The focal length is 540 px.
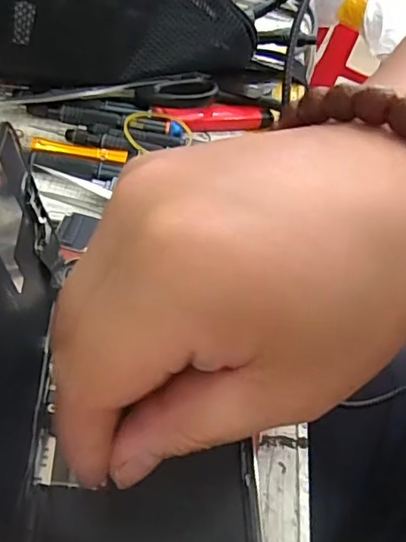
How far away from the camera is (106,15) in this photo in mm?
342

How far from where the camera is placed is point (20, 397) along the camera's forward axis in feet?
0.588

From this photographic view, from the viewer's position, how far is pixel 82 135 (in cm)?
34.2

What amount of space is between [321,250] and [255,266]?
0.017m

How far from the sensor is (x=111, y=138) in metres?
0.341

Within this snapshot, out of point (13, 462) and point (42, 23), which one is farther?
point (42, 23)

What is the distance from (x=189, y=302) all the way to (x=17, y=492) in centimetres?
9.2

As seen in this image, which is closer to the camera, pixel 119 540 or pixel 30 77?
pixel 119 540

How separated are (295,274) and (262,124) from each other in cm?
29.8

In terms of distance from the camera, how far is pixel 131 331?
0.401ft

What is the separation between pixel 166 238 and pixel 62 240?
0.456ft

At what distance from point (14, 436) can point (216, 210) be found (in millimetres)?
105

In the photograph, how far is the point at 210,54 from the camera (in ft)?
1.337

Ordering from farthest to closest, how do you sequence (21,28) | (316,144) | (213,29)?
(213,29)
(21,28)
(316,144)

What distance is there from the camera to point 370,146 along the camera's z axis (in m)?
0.154

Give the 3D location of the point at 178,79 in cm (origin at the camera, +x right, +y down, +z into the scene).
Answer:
(-1.9, -13.8, 38.1)

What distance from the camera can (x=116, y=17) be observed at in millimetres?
347

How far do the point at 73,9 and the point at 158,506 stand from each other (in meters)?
0.296

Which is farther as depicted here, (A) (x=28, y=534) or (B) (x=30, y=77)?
(B) (x=30, y=77)

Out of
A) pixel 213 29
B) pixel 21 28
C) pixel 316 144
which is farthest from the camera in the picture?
pixel 213 29

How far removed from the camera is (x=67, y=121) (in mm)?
355

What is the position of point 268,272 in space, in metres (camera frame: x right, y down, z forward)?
(0.014, 0.000, 0.120)

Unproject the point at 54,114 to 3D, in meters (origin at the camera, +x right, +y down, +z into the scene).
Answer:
(-0.102, -0.107, 0.354)
